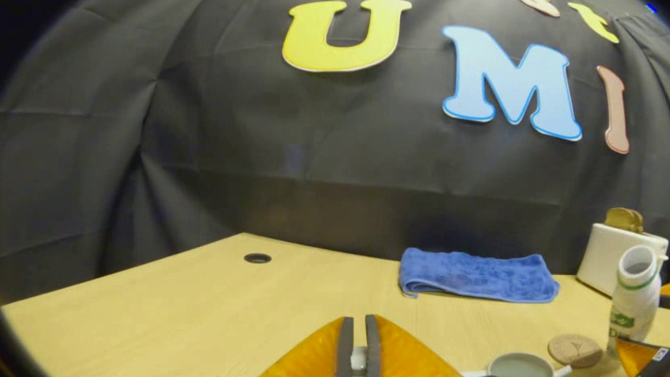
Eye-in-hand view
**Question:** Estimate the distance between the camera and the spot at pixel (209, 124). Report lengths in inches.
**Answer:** 25.4 in

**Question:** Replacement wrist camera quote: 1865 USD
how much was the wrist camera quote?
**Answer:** 1865 USD

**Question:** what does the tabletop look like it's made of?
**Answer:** light wood or wood laminate

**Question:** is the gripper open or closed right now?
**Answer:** nearly closed, small gap

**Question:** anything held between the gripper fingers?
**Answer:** no, nothing

